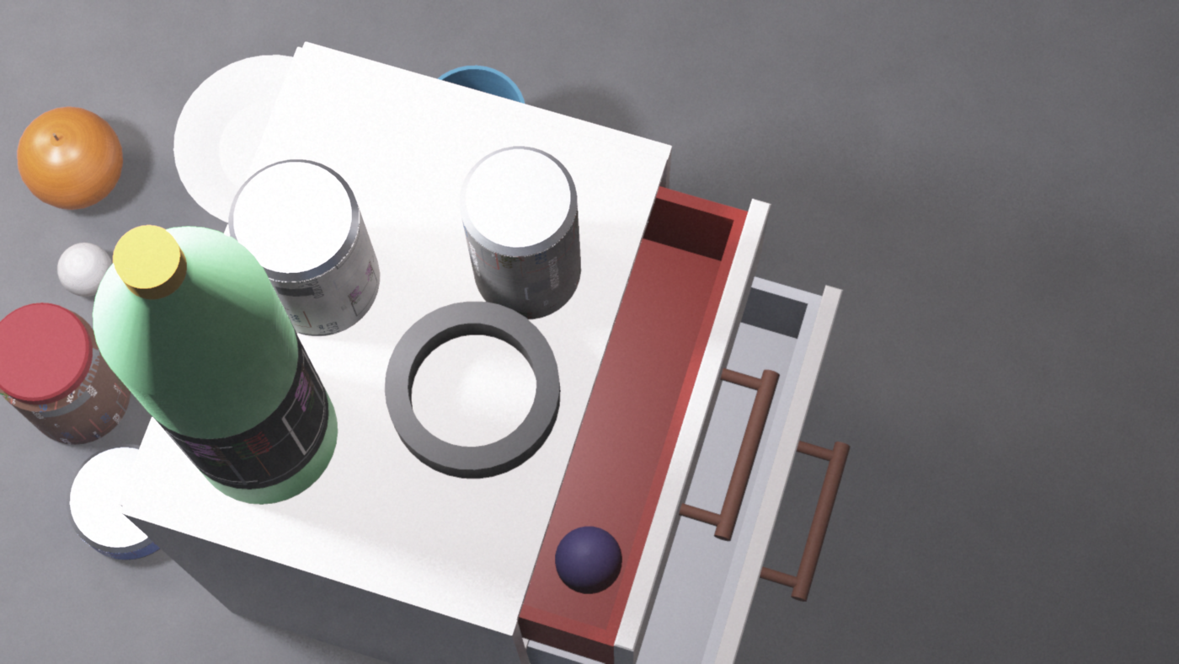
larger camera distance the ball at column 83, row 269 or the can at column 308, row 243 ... the ball
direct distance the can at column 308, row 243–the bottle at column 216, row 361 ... 0.18 m
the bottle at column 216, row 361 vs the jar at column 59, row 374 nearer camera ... the bottle
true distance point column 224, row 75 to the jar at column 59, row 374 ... 0.32 m
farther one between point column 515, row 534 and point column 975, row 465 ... point column 975, row 465
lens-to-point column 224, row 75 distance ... 1.63 m
